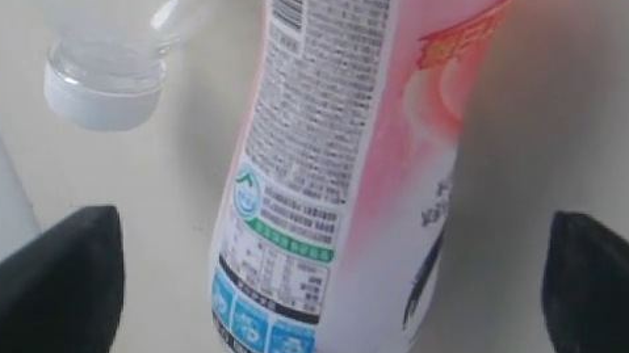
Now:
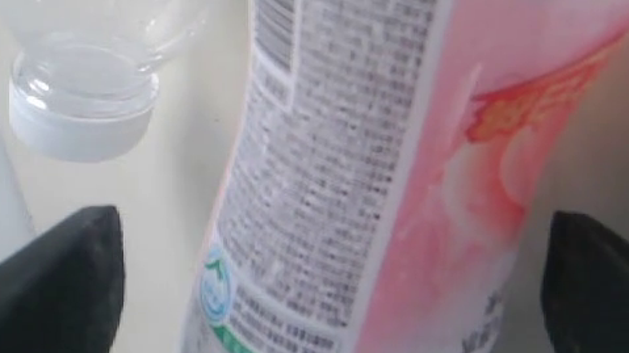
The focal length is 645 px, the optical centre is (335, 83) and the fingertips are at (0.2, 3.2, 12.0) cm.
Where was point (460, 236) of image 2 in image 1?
[416, 136]
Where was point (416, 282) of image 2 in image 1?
[389, 169]
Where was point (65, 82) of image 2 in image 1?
[93, 64]
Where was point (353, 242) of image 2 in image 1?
[347, 143]
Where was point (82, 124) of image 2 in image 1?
[108, 97]
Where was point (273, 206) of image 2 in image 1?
[290, 125]
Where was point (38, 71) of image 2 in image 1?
[72, 57]
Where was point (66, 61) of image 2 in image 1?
[94, 47]
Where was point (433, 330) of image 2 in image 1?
[402, 203]
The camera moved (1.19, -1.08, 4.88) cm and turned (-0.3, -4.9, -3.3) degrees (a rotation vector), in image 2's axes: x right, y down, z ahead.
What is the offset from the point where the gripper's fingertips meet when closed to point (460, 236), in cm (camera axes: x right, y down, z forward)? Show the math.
In image 1: (416, 136)
Lens distortion: small
Corrected for the turn = (416, 136) rotated by (0.3, 4.9, 3.3) degrees = (470, 140)
Parallax in y = 140 − 236 = -96 px
Pixels from centre = 140 − 83 = 57 px
Depth = (focal length × move down − pixels from centre × move ahead) ÷ parallax = (645 × (-1.08) − 57 × 4.88) ÷ (-96) = (-696.6 − 278.16) ÷ (-96) = -974.76 ÷ (-96) = 10.2 cm
Right of the camera = (x − centre x) × depth ÷ focal length = (460 − 335) × 10.2 ÷ 645 = 2.0 cm
Down from the camera = (y − centre y) × depth ÷ focal length = (236 − 83) × 10.2 ÷ 645 = 2.4 cm
From the fingertips = (right, down, depth) − fingertips = (2.0, 2.4, 10.2) − (0.2, 3.2, 12.0) = (1.8, -0.8, -1.8) cm
Between the fingers? maybe
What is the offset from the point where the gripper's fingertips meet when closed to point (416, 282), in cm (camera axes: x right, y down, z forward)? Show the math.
In image 1: (389, 169)
Lens distortion: small
Corrected for the turn = (389, 169) rotated by (0.3, 4.9, 3.3) degrees = (440, 171)
Parallax in y = 171 − 282 = -111 px
Pixels from centre = 171 − 83 = 88 px
Depth = (focal length × move down − pixels from centre × move ahead) ÷ parallax = (645 × (-1.08) − 88 × 4.88) ÷ (-111) = (-696.6 − 429.44) ÷ (-111) = -1126.04 ÷ (-111) = 10.1 cm
Right of the camera = (x − centre x) × depth ÷ focal length = (416 − 335) × 10.1 ÷ 645 = 1.3 cm
Down from the camera = (y − centre y) × depth ÷ focal length = (282 − 83) × 10.1 ÷ 645 = 3.1 cm
From the fingertips = (right, down, depth) − fingertips = (1.3, 3.1, 10.1) − (0.2, 3.2, 12.0) = (1.1, -0.1, -1.9) cm
Between the fingers? yes
